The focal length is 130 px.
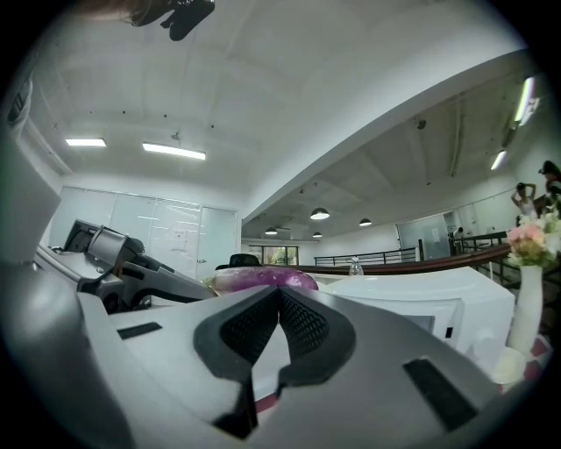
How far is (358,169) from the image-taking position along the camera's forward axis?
120.81 inches

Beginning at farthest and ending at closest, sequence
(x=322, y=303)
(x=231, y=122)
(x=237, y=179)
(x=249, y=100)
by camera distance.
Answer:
1. (x=237, y=179)
2. (x=231, y=122)
3. (x=249, y=100)
4. (x=322, y=303)

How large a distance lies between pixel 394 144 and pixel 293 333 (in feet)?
11.955

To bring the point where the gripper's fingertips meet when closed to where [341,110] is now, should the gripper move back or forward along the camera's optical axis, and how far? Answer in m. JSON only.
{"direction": "forward", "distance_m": 1.044}

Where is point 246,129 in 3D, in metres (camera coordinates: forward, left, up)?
(2.406, 0.728, 1.944)

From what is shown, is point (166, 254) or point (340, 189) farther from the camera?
point (340, 189)

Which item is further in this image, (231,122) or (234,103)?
(231,122)

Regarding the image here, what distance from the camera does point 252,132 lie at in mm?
2499

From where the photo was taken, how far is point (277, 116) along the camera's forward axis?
7.063 feet

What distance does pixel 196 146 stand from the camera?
256.8cm

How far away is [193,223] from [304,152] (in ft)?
9.094

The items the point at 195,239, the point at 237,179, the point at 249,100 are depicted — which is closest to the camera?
the point at 249,100

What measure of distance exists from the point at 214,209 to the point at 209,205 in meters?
0.139

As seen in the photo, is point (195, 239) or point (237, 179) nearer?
point (195, 239)

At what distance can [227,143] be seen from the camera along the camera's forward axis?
2.654m

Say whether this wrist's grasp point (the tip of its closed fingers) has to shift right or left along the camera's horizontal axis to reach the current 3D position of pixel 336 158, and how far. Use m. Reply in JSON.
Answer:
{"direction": "right", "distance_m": 0.624}

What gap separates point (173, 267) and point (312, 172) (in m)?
3.150

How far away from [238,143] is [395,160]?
12.570 feet

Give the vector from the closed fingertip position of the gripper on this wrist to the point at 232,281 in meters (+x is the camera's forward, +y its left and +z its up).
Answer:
(0.046, 0.054, -0.023)

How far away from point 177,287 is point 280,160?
2339 mm

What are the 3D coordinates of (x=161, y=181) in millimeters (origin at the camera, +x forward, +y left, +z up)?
(2505, 2923, 995)

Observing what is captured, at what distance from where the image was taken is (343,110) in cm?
112.8

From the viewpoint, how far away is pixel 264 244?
555.1 cm

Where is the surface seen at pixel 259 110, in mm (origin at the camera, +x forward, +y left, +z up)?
(2048, 404, 2089)

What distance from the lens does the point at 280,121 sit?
2252 mm

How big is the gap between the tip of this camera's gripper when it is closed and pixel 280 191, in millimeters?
2102

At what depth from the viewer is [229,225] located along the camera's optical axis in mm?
3198
